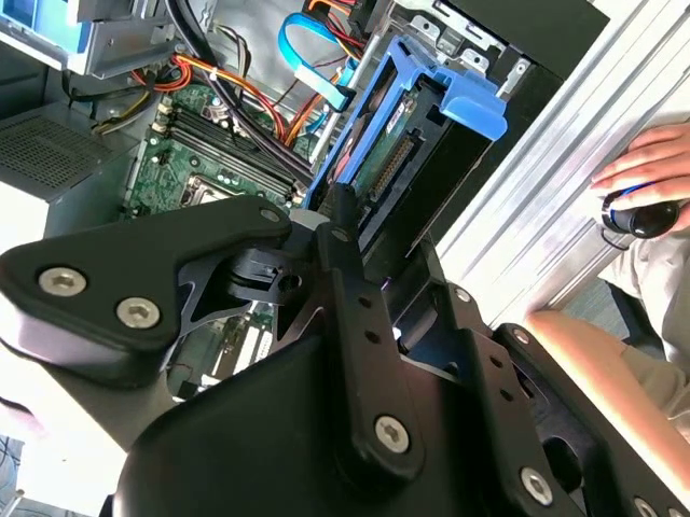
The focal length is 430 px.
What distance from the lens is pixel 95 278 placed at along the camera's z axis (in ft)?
0.229

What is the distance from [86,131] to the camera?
1.332 feet

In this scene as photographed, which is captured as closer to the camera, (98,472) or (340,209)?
(98,472)

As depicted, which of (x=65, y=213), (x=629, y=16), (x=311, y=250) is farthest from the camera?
(x=629, y=16)

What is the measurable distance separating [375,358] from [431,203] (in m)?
0.070

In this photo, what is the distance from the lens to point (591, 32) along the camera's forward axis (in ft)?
0.730

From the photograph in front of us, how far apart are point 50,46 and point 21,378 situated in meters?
0.264

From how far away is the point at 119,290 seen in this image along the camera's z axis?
0.229 feet

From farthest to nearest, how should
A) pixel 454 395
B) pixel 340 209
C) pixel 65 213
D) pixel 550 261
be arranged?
1. pixel 550 261
2. pixel 65 213
3. pixel 340 209
4. pixel 454 395

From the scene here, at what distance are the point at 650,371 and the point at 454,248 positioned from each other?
0.251 metres

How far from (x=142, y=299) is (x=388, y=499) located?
50 millimetres

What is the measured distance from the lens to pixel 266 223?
0.108 m

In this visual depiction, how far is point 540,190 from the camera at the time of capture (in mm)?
455

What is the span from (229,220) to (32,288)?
45 mm

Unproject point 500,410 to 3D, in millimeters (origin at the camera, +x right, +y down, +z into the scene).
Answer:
(30, 29, 80)

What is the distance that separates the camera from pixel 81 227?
39.7 centimetres

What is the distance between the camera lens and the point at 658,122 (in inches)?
16.18

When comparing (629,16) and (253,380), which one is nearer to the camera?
(253,380)

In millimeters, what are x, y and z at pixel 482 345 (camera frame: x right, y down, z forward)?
(32, 20, 98)

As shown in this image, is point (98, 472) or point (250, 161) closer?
point (98, 472)

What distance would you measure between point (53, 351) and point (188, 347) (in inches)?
16.37

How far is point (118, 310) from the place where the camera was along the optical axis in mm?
67

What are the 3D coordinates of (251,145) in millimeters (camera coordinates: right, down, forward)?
(-91, -109, 419)
